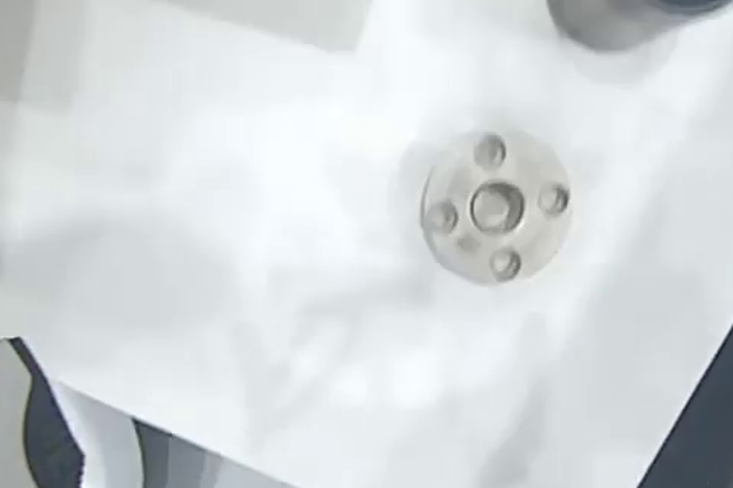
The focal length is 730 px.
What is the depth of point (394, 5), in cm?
27.5
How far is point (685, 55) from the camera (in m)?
0.284
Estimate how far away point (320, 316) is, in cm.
29.8
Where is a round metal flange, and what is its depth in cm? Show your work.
Position in the image: (496, 204)
Edge pixels: (497, 133), (497, 283)
Apparent size = 283 − 133 = 150 px
Actual size ≈ 5.8 cm
Distance from the camera = focal length × actual size ÷ apparent size = 730 × 5.8 ÷ 150 = 28.2 cm
